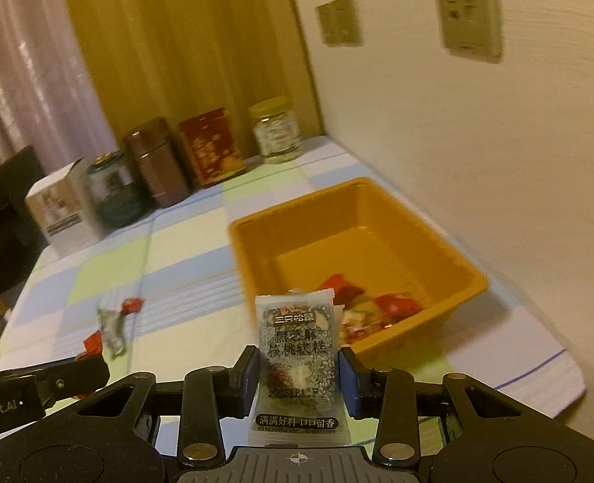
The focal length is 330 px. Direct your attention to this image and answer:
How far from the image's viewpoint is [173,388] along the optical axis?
0.272ft

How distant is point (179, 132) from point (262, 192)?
232 mm

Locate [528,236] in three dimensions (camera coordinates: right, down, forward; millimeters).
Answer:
(233, -11, 281)

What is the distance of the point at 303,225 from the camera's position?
47.4cm

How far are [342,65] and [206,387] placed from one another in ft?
2.091

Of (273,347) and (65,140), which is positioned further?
(65,140)

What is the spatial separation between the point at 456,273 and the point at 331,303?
0.211 m

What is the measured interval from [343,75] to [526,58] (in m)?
0.442

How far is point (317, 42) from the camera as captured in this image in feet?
2.127

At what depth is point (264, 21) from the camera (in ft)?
2.187

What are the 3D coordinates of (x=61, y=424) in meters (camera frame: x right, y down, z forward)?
(-0.052, 0.038, 0.052)

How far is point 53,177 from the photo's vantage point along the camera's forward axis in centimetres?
61.6

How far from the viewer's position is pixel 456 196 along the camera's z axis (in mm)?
395

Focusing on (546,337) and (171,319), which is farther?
(171,319)

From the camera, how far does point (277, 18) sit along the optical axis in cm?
66.8

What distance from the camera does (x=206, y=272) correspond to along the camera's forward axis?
495mm

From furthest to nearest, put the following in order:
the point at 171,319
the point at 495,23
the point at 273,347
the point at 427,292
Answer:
the point at 171,319 > the point at 427,292 > the point at 495,23 > the point at 273,347

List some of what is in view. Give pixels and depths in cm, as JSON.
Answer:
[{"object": "orange tray", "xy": [461, 273], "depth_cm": 29.5}, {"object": "grey sesame-walnut cake packet", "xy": [297, 350], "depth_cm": 13.4}]
